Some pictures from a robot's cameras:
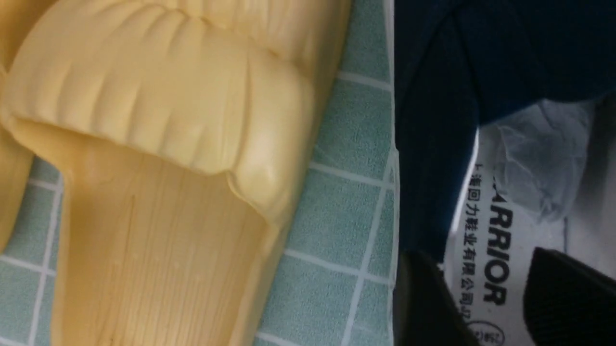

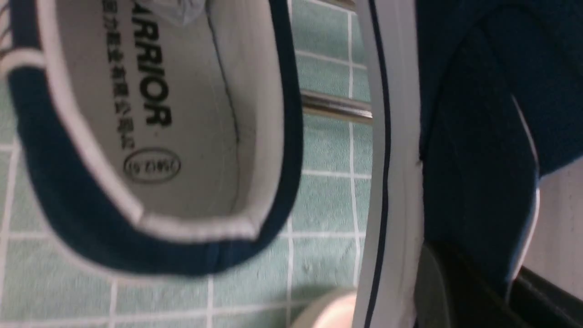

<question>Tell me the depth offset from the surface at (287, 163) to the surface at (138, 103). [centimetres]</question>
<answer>The range offset of the surface at (138, 103) beyond the surface at (287, 163) is 2 cm.</answer>
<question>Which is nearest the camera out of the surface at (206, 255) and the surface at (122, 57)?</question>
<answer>Of the surface at (206, 255) and the surface at (122, 57), the lower depth value goes to the surface at (206, 255).</answer>
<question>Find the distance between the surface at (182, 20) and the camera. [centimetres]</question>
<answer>The estimated depth of the surface at (182, 20) from the camera is 13 cm.</answer>
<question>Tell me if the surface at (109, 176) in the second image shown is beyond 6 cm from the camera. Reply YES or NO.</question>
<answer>YES.</answer>
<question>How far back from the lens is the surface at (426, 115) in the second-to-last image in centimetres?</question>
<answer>Along the camera's viewing axis, the surface at (426, 115) in the second-to-last image is 13 cm out.</answer>
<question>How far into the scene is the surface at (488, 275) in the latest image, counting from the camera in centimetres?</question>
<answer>The z-distance from the camera to the surface at (488, 275) in the latest image is 10 cm.</answer>
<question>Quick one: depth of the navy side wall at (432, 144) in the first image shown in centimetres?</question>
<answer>The depth of the navy side wall at (432, 144) in the first image shown is 13 cm.</answer>
